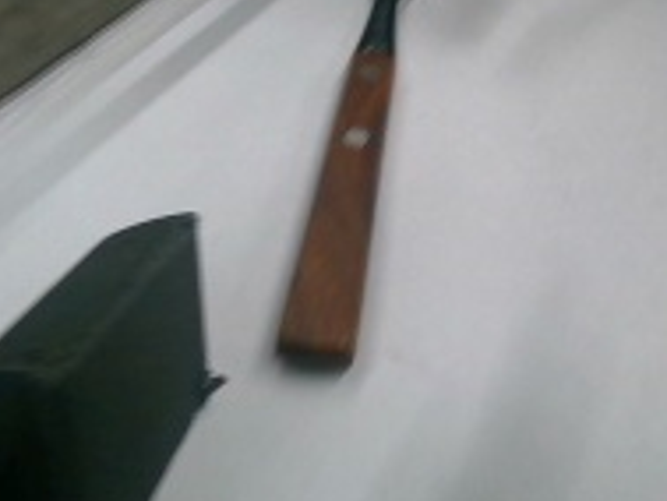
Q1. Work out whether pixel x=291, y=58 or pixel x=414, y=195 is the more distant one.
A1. That's pixel x=291, y=58.

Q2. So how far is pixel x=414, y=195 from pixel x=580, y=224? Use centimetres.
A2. My estimate is 4.3 cm.

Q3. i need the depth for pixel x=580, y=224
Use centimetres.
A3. 18.9 cm.

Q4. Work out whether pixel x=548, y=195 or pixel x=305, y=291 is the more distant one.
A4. Pixel x=548, y=195, it's more distant.

